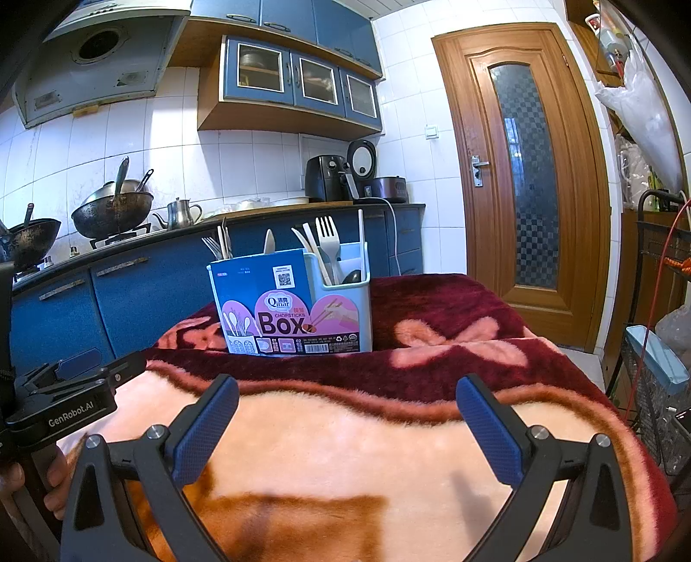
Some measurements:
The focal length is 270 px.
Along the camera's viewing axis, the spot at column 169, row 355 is 31 cm out.
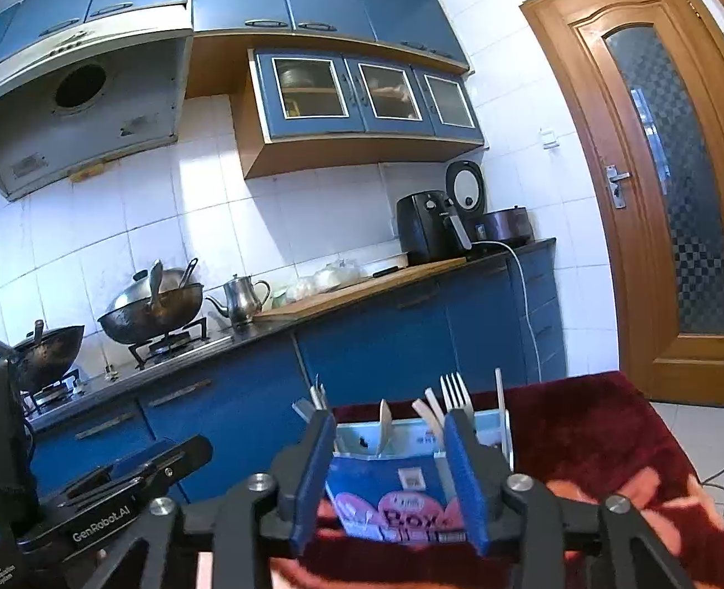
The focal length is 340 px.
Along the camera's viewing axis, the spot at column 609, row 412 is 35 cm out.
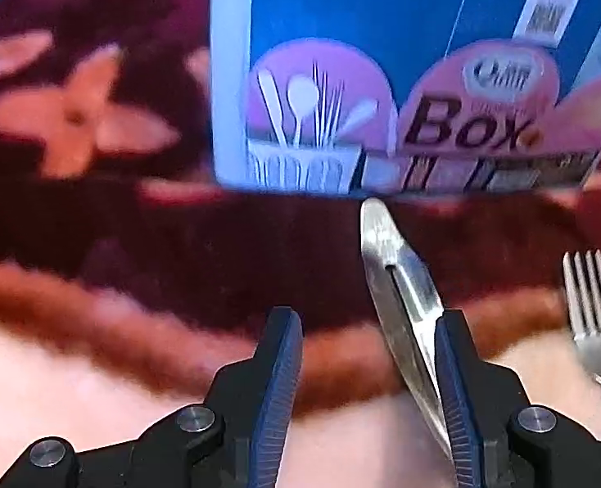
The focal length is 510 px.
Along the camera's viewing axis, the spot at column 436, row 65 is 15 cm out.
